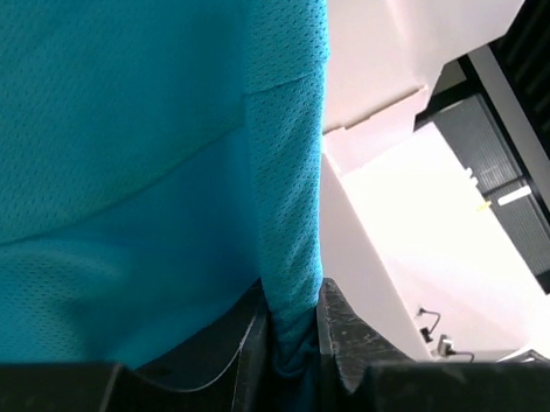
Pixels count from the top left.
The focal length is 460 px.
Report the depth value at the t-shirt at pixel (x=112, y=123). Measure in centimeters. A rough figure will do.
I'd say 15 cm.
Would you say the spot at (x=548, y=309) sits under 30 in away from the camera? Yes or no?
no
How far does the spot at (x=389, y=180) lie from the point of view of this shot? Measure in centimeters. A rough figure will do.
Close to 200 cm.
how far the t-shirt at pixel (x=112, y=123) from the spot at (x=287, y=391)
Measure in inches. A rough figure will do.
About 4 in, straight-line.
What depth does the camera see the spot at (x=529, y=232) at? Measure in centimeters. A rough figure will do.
The depth is 348 cm.
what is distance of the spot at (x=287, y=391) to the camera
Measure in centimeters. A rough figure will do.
The spot at (x=287, y=391) sits about 11 cm away.
